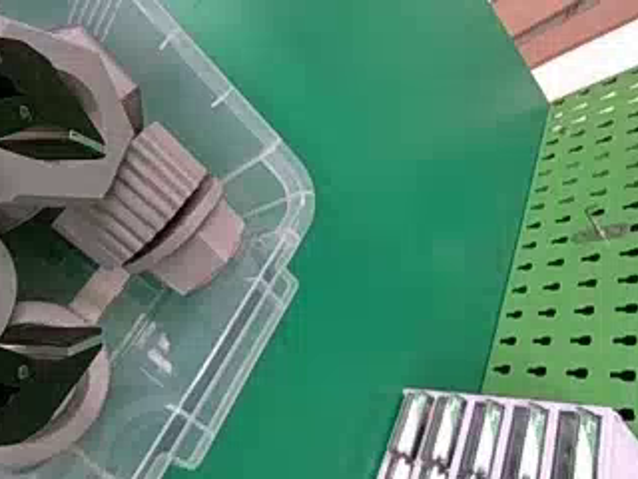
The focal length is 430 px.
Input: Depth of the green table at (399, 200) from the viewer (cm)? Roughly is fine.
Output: 62 cm
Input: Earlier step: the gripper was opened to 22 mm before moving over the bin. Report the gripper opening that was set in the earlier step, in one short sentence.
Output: The gripper was opened to 22 mm.
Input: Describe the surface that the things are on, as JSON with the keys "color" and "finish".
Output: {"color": "green", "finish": "smooth"}
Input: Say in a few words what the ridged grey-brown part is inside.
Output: A clear plastic bin
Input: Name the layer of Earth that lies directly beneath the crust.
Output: The mantle
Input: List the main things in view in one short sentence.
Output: There is a clear plastic bin holding grey-brown plastic parts, a pale holder with shiny metallic items, a perforated green panel and two dark gripper fingers.
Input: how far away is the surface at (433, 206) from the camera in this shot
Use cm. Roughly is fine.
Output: 67 cm
